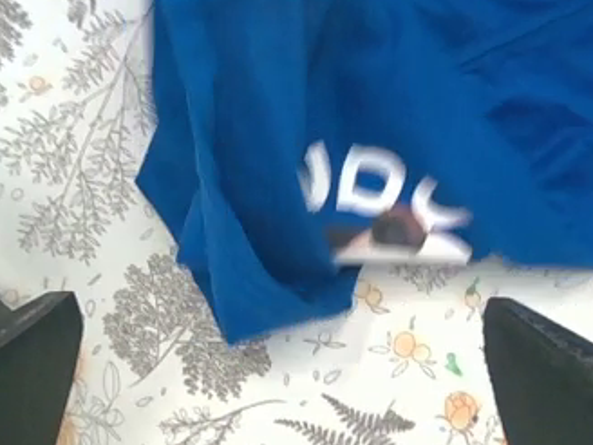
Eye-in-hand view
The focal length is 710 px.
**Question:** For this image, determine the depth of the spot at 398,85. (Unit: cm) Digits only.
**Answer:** 36.0

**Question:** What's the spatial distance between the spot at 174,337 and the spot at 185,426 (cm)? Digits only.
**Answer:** 4.6

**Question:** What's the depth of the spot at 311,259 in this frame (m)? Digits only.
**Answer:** 0.310

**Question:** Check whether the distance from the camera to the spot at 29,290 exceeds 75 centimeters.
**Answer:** no

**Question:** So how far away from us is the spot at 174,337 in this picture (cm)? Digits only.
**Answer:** 37.2

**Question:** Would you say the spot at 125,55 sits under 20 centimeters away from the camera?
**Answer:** no

